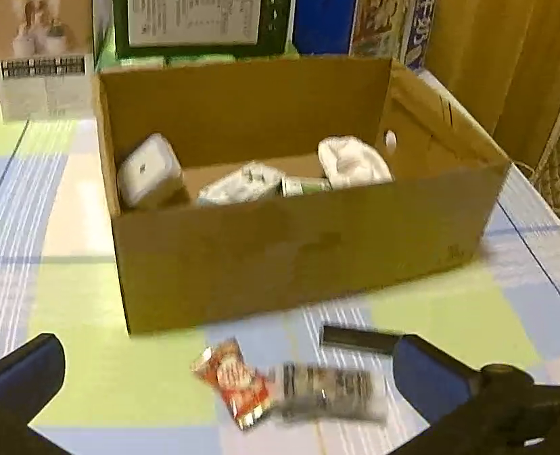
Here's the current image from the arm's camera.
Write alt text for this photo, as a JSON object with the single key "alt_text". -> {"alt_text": "An open cardboard box holding a few whitish items, with a red packet, a silver-and-black packet and a dark bar-shaped object in front of it."}
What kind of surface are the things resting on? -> They are resting on a surface with a pastel plaid pattern in blue, white and yellow-green.
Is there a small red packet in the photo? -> Yes, a small red packet is lying in front of the box.
Of the open cardboard box seen at (298,254) and point (525,332), which one is farther from the camera? -> Point (525,332)
Please verify whether the lens is less than 22 centimetres from point (545,234). (yes/no) -> No
Find the depth of the red snack packet seen at (234,382). Answer in cm. -> 35.0 centimetres
Between point (383,226) and point (216,147), which is at greater depth? -> Point (216,147)
